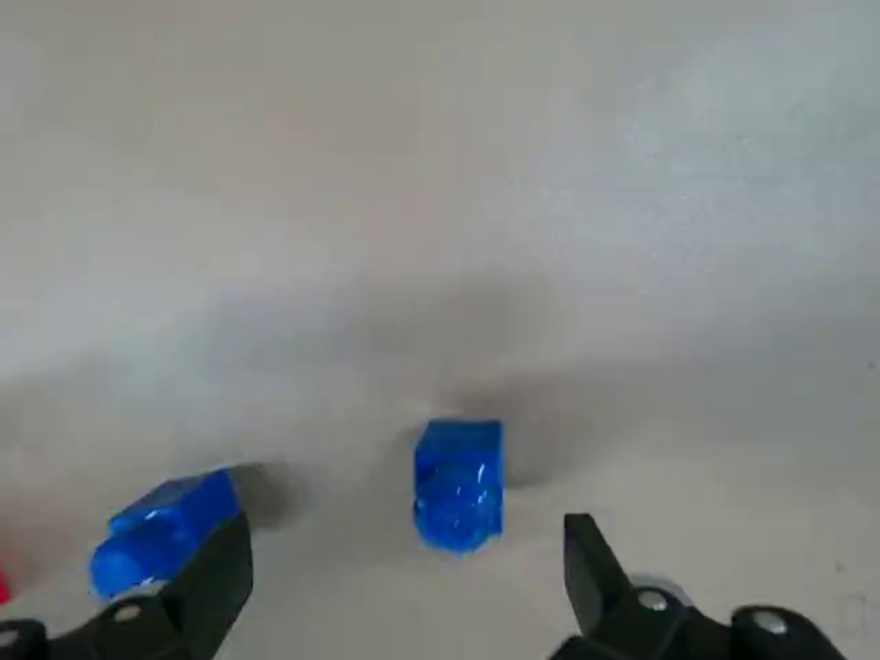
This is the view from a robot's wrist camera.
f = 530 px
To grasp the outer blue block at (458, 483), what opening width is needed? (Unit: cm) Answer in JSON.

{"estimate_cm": 3.2}

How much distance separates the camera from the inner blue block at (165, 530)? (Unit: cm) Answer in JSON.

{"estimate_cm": 20.0}

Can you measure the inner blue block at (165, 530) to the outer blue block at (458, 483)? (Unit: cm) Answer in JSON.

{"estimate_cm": 11.5}

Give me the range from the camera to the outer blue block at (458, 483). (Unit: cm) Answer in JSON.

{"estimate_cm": 17.9}

